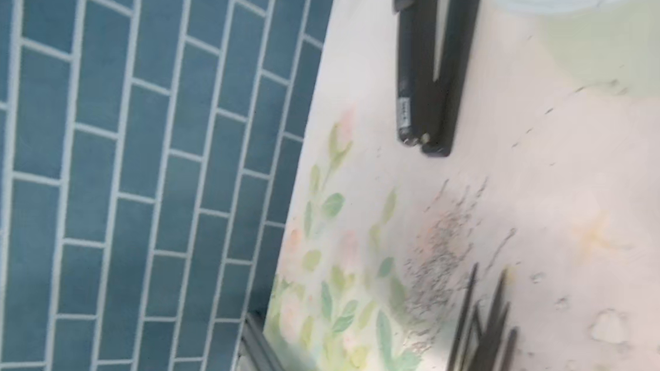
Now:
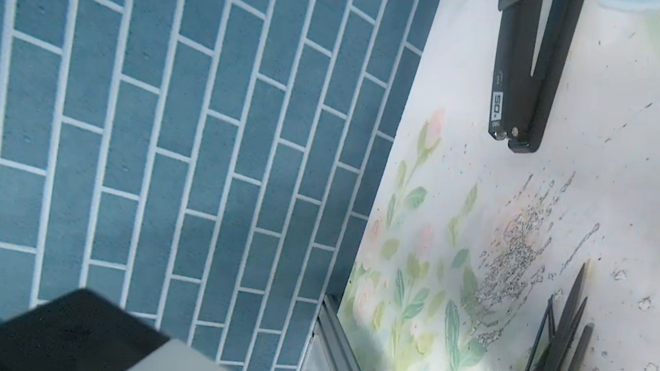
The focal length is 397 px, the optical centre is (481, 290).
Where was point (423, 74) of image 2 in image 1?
[326, 72]
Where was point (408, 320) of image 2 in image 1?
[339, 334]
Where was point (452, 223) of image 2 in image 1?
[374, 232]
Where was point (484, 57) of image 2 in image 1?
[389, 55]
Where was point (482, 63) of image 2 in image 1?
[388, 62]
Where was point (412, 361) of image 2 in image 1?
out of view
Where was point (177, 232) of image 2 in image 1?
[56, 266]
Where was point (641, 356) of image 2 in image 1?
[562, 355]
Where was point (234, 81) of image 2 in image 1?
[103, 88]
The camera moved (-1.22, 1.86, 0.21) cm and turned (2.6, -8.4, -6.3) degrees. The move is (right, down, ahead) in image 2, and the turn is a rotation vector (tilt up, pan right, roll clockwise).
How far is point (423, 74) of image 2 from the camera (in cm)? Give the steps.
Match in image 1: (326, 72)
Lens distortion: small, but non-square pixels can throw off triangulation
Depth by eye: about 51.0 cm
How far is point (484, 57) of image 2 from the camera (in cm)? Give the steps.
Match in image 1: (389, 55)
Lens distortion: small, but non-square pixels can throw off triangulation
Depth by eye: about 39.8 cm
